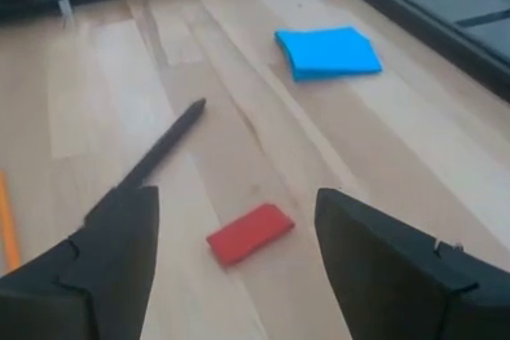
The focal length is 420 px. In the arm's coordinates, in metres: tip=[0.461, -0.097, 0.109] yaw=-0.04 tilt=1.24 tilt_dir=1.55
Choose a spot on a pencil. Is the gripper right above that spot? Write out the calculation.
Pencil: pixel (3, 213)
Going straight down, the gripper lands: below the picture
Error right in the picture ≈ -0.139 m
Error up in the picture ≈ 0.096 m
Picture right, in the arm's axes = (cos(yaw), sin(yaw)) = (cos(-0.04), sin(-0.04)) = (0.999, -0.040)
Picture up, in the arm's axes = (-sin(yaw), cos(yaw)) = (0.040, 0.999)
Move = error right · picture right + error up · picture up = -0.139 · (0.999, -0.040) + 0.096 · (0.040, 0.999) = (-0.135, 0.101) m
New position = tip + move = (0.461, -0.097) + (-0.135, 0.101) = (0.326, 0.004) m
Length of the move = √((-0.135)² + 0.101²) = 0.169 m
Lined up (within 0.02 m)? 0.169 ≥ 0.02, so no
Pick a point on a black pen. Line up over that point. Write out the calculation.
Black pen: pixel (159, 149)
Going straight down, the gripper lands: below the picture
Error right in the picture ≈ -0.047 m
Error up in the picture ≈ 0.146 m
Picture right, in the arm's axes = (cos(yaw), sin(yaw)) = (cos(-0.04), sin(-0.04)) = (0.999, -0.040)
Picture up, in the arm's axes = (-sin(yaw), cos(yaw)) = (0.040, 0.999)
Move = error right · picture right + error up · picture up = -0.047 · (0.999, -0.040) + 0.146 · (0.040, 0.999) = (-0.041, 0.148) m
New position = tip + move = (0.461, -0.097) + (-0.041, 0.148) = (0.420, 0.051) m
Length of the move = √((-0.041)² + 0.148²) = 0.154 m
Lined up already (within 0.02 m)? 0.154 ≥ 0.02, so no
